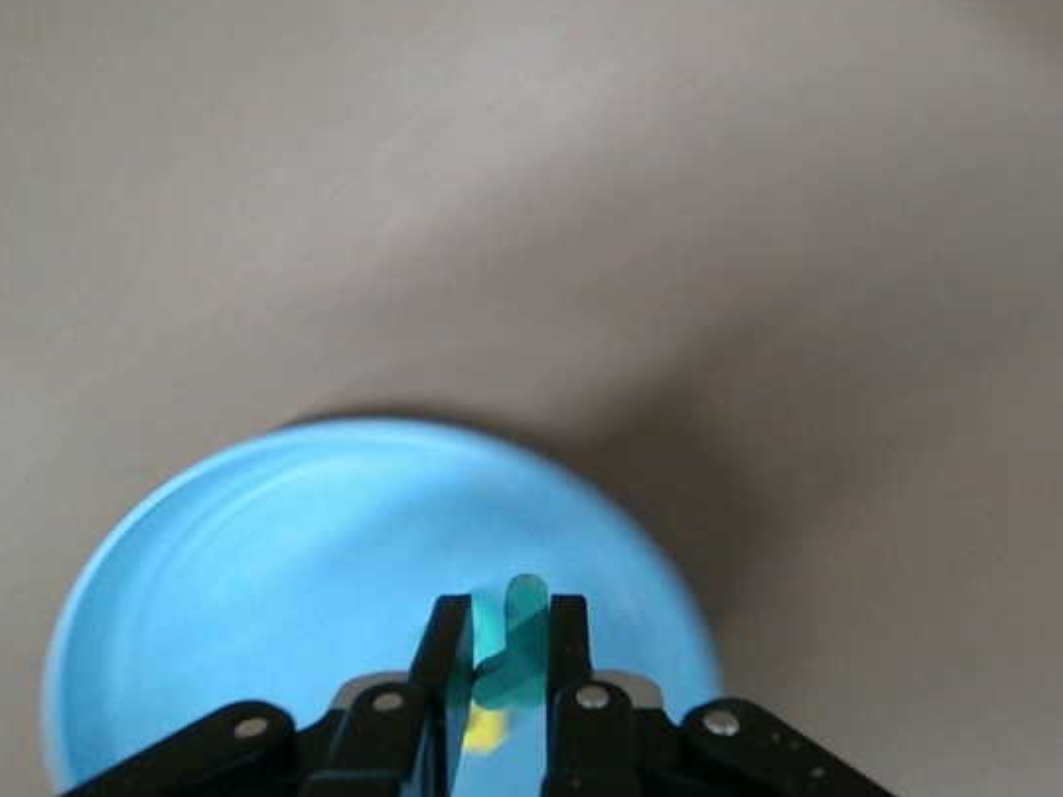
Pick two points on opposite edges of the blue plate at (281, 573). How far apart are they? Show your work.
True size ≈ 17.2 cm
Edges: (59, 620), (659, 551)
Apparent size = √((659 − 59)² + (620 − 551)²) = 604 px
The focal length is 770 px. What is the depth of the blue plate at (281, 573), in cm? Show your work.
Distance = focal length × true size / apparent size = 770 × 17.2 / 604 = 21.9 cm
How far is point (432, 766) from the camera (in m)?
0.12
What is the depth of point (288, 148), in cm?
21.3
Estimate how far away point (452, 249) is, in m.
0.22
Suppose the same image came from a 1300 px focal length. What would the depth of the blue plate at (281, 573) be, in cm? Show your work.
Distance = focal length × true size / apparent size = 1300 × 17.2 / 604 = 37.0 cm
